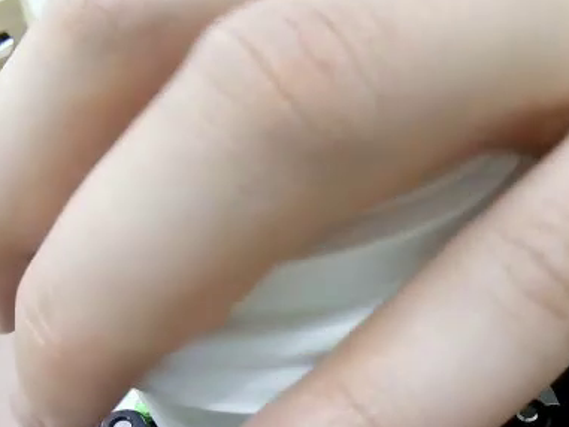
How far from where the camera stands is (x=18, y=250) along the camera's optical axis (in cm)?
7.1

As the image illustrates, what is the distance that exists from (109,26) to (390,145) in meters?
0.04

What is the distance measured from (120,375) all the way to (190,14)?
0.146 feet

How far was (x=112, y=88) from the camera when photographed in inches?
2.51

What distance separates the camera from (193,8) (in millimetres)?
61

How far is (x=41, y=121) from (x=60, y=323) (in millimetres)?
25

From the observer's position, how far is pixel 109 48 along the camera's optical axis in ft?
0.20

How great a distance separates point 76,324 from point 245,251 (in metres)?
0.02

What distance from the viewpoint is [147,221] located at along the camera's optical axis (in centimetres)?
5.5

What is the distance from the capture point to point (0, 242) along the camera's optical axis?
0.07m

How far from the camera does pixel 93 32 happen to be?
0.06 meters

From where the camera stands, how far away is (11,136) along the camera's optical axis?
0.214ft

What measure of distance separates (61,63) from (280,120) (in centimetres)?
3.1

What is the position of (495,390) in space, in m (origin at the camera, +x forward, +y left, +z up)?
(0.052, -0.022, -0.019)

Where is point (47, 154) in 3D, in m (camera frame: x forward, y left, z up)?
(0.066, 0.031, 0.008)

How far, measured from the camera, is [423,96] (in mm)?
52

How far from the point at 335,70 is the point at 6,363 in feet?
1.24

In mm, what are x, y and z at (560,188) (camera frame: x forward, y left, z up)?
(52, -29, 3)
